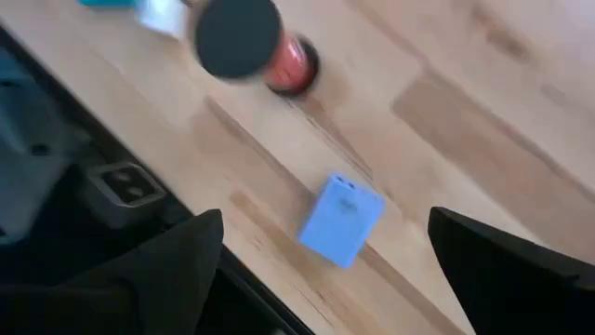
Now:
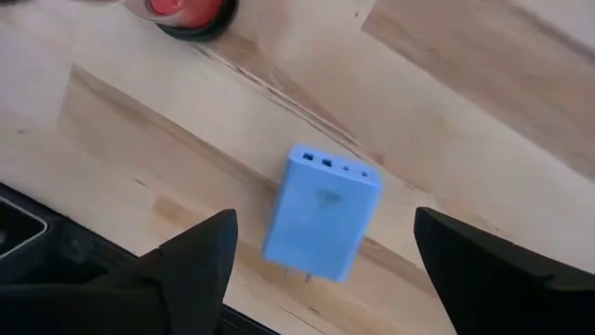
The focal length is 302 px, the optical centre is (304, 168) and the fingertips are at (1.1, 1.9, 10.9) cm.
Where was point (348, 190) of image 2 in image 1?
[362, 206]
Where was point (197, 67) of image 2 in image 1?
[284, 113]
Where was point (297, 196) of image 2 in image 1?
[327, 204]
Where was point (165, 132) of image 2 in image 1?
[253, 149]
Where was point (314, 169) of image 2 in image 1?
[343, 187]
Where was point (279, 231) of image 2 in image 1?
[311, 226]
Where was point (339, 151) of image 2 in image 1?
[361, 181]
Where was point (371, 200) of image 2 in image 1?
[374, 216]
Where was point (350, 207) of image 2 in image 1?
[359, 218]
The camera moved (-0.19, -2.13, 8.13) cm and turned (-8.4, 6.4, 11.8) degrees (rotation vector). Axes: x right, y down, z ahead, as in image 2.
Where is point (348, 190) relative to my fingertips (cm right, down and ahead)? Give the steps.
Match in image 1: (362, 206)
Lens distortion: small
Corrected for the turn = (362, 206) rotated by (8.4, -6.4, -11.8) degrees = (329, 153)
Shift in y = 153 - 190 = -37 px
Pixels from centre = 153 - 168 = -15 px
Depth = (focal length * move down - pixels from centre * move ahead) / shift = (302 * (-2.13) - (-15) * 8.13) / (-37) = (-643.26 - (-121.95)) / (-37) = -521.31 / (-37) = 14.1 cm
Right of the camera = (x - centre x) * depth / focal length = (348 - 304) * 14.1 / 302 = 2.1 cm
Down from the camera = (y - centre y) * depth / focal length = (190 - 168) * 14.1 / 302 = 1.0 cm
Offset = (right, down, depth) - fingertips = (2.1, 1.0, 14.1) - (1.1, 1.9, 10.9) = (1.0, -0.9, 3.2) cm
If I closed now, would that point be between the fingertips? no
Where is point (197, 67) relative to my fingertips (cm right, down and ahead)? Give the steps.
Match in image 1: (284, 113)
Lens distortion: small
Corrected for the turn = (284, 113) rotated by (8.4, -6.4, -11.8) degrees = (232, 74)
Shift in x = 232 - 197 = 35 px
Pixels from centre = 232 - 304 = -72 px
Depth = (focal length * move right - pixels from centre * move ahead) / shift = (302 * (-0.19) - (-72) * 8.13) / 35 = (-57.38 - (-585.36)) / 35 = 527.98 / 35 = 15.1 cm
Right of the camera = (x - centre x) * depth / focal length = (197 - 304) * 15.1 / 302 = -5.4 cm
Down from the camera = (y - centre y) * depth / focal length = (67 - 168) * 15.1 / 302 = -5.0 cm
Offset = (right, down, depth) - fingertips = (-5.4, -5.0, 15.1) - (1.1, 1.9, 10.9) = (-6.5, -6.9, 4.2) cm
If I closed now, would that point be between the fingertips? no
